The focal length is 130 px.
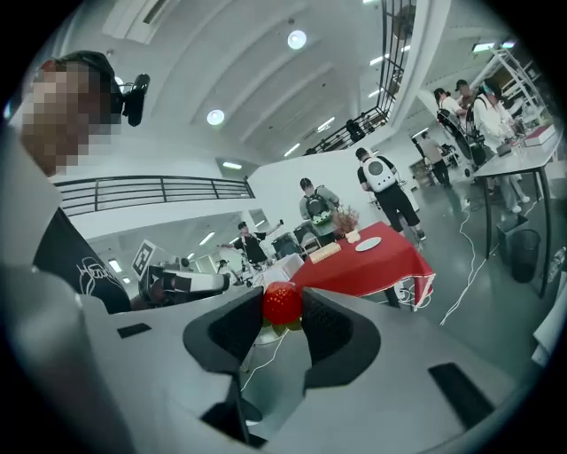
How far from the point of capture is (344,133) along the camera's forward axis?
447.1 cm

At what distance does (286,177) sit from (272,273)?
3292mm

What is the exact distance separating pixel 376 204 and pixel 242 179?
4836 mm

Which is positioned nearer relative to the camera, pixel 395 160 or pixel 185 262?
pixel 185 262

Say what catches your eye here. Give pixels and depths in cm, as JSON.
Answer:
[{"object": "red strawberry", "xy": [282, 303], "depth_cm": 9.4}]

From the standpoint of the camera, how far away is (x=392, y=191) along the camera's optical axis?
4.777 feet

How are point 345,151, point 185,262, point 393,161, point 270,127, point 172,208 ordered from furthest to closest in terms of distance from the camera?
point 270,127
point 393,161
point 345,151
point 172,208
point 185,262

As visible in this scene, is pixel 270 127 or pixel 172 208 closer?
pixel 172 208

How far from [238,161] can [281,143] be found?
2.900 meters

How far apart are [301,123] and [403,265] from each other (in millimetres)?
7640

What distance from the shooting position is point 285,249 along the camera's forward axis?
3515mm

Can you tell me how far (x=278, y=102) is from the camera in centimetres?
446.0

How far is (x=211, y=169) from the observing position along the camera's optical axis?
4081 mm

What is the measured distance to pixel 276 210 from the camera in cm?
458.4

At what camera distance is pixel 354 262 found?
0.611 meters

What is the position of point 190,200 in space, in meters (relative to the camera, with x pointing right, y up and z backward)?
(-2.335, 0.615, -2.970)

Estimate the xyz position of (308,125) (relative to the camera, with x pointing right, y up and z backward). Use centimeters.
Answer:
(133.9, 529.5, -610.5)

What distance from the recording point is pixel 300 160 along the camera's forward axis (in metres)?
3.962
